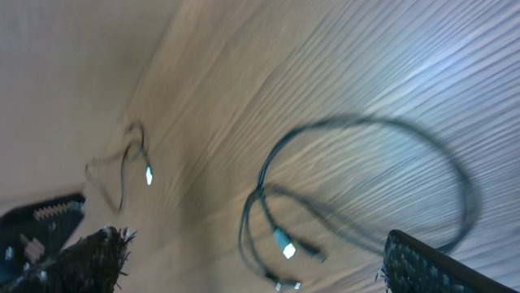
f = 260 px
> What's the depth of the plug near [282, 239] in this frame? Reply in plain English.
Approximately 15.8 inches.
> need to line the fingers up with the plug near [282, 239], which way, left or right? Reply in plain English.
Hmm, right.
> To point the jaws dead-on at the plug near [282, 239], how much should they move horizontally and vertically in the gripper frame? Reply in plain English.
Go 1.4 inches right and 8.9 inches down.
